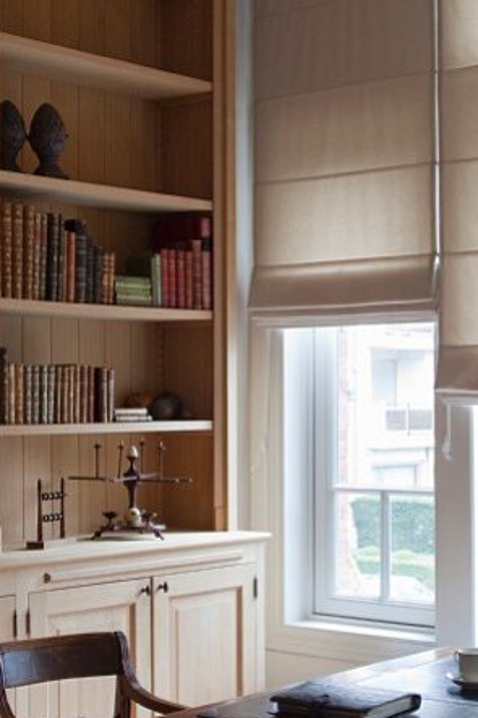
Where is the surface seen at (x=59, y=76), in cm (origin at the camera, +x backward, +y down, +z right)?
(-464, -92, -59)

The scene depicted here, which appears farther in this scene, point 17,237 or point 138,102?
point 138,102

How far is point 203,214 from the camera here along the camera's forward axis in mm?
4904

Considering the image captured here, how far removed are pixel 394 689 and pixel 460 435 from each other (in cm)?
179

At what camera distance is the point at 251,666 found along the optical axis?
4.71 metres

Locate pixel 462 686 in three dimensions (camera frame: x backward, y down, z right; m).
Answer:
(-2.84, 0.67, 0.46)

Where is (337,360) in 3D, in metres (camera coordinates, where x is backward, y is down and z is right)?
(-5.04, 0.01, 0.36)

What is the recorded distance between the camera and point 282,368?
16.7 ft

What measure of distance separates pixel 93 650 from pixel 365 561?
193 cm

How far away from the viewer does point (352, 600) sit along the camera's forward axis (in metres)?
5.01

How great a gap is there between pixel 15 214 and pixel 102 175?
69 cm

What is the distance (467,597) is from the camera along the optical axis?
4.49 meters

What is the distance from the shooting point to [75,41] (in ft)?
15.6

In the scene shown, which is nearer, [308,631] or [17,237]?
[17,237]

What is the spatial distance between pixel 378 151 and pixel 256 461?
3.98ft

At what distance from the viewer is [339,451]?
16.5 feet

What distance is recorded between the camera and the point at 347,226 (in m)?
4.76

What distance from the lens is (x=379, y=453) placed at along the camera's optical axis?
491 cm

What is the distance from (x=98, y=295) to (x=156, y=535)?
2.60ft

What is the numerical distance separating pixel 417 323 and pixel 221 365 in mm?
711

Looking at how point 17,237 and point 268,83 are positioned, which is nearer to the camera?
point 17,237
